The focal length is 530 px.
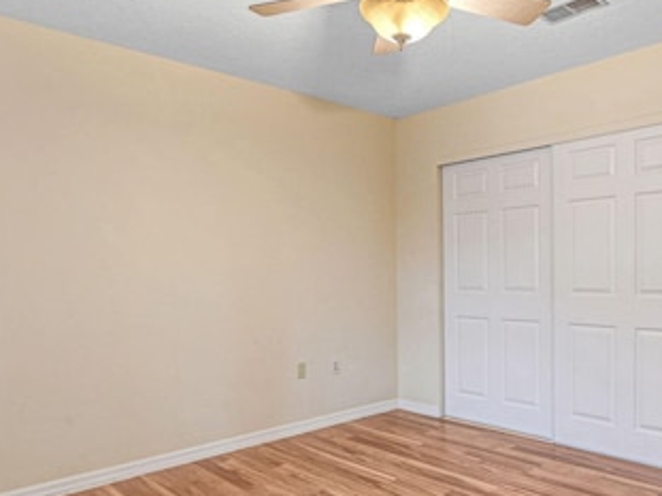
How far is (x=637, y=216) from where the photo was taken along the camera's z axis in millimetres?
3159

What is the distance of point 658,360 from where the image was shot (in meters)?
3.02

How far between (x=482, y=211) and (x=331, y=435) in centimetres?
202

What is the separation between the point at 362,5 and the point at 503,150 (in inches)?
86.8

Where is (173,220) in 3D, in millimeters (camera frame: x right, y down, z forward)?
(-962, -155, 3355)

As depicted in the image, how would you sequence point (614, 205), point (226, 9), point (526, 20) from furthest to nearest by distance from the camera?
point (614, 205) → point (226, 9) → point (526, 20)

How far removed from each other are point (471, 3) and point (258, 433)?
2884 millimetres

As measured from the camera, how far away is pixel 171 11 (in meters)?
2.75

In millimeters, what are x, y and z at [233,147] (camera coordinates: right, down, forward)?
(-640, -650, 3645)

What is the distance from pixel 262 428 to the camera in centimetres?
363

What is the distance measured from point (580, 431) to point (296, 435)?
1938mm

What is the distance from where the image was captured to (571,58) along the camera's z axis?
3.28m

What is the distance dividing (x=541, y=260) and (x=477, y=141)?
40.1 inches

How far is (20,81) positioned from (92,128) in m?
0.39

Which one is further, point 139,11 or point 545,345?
point 545,345

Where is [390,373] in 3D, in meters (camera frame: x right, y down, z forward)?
(0.53, 1.10, 4.49)

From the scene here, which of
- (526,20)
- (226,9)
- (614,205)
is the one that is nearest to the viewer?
(526,20)

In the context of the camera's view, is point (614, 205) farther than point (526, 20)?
Yes

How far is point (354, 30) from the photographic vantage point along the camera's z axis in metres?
2.93

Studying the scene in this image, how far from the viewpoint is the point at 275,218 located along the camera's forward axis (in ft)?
12.6

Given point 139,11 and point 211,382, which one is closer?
point 139,11

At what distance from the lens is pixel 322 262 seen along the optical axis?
4.08 metres

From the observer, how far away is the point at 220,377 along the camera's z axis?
348cm
